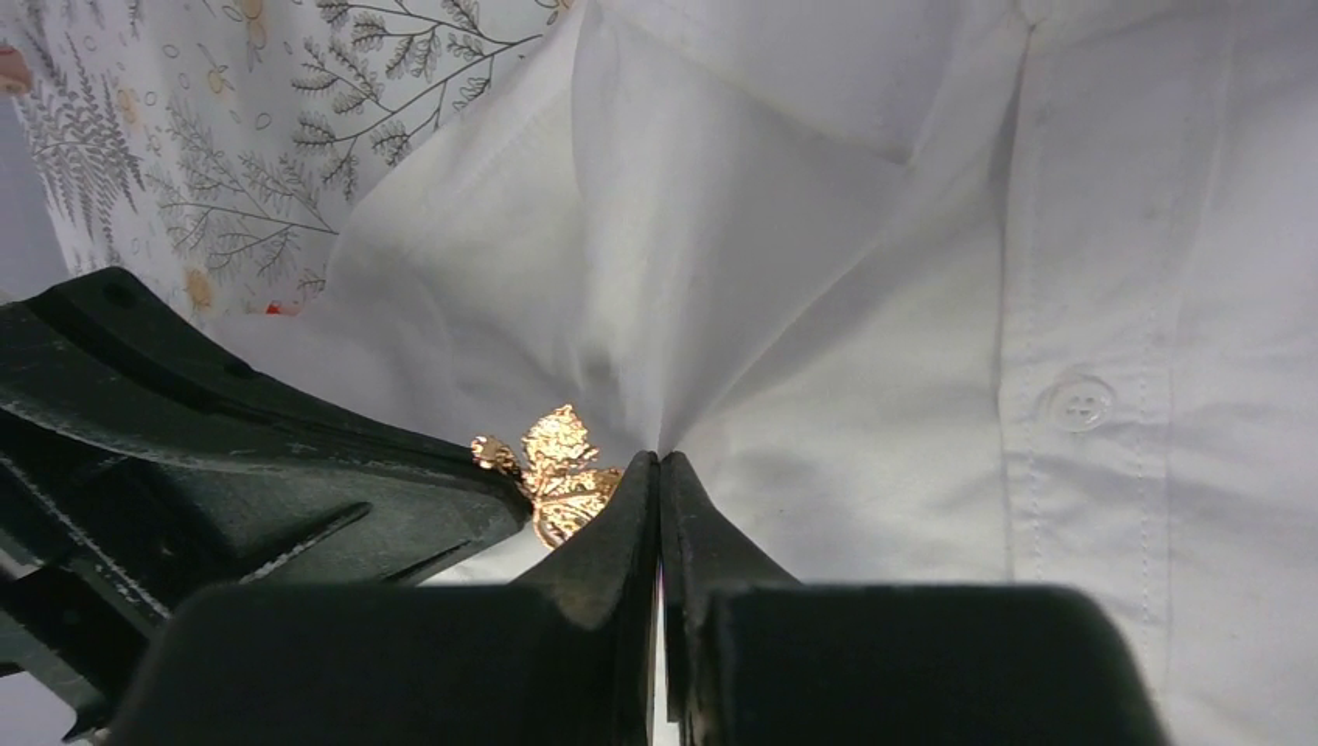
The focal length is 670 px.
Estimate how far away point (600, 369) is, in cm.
17.9
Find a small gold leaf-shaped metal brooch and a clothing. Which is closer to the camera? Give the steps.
Small gold leaf-shaped metal brooch: pixel (564, 488), depth ≈ 16.5 cm
Clothing: pixel (908, 275), depth ≈ 13.4 cm
Comparison: 13.4 < 16.5
Answer: clothing
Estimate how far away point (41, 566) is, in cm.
14.0
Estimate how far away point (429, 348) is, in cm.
22.4
